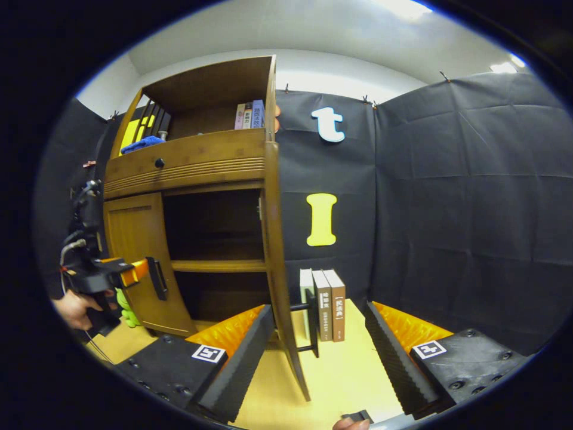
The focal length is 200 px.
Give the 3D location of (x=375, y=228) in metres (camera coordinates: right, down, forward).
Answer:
(0.536, 0.092, 1.060)

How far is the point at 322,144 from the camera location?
3.271ft

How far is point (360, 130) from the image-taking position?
40.39 inches

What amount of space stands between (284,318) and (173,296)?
1.463 ft

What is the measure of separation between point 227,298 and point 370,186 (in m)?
1.026

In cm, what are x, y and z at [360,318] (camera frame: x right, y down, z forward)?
(29.0, 48.9, 64.4)

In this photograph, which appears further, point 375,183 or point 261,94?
point 375,183

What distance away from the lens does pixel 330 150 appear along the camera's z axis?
3.293 feet

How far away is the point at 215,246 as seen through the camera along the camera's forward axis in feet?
2.378

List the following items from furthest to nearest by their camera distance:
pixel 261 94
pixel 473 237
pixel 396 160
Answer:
1. pixel 396 160
2. pixel 261 94
3. pixel 473 237

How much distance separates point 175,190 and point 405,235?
101.2 cm

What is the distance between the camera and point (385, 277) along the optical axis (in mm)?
960

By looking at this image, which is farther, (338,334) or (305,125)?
(305,125)

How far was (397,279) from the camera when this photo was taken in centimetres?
87.8

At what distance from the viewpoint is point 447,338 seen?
1.97 inches

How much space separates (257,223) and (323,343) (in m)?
0.609

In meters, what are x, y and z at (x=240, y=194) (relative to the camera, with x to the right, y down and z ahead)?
(-0.200, -0.098, 0.811)

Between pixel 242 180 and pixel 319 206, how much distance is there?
0.644 metres

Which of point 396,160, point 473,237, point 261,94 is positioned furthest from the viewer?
point 396,160

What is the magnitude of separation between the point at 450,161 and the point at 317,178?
690 millimetres

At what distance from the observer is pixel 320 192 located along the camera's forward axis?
3.295 ft

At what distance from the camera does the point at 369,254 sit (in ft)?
3.484

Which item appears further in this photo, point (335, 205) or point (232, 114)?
point (335, 205)
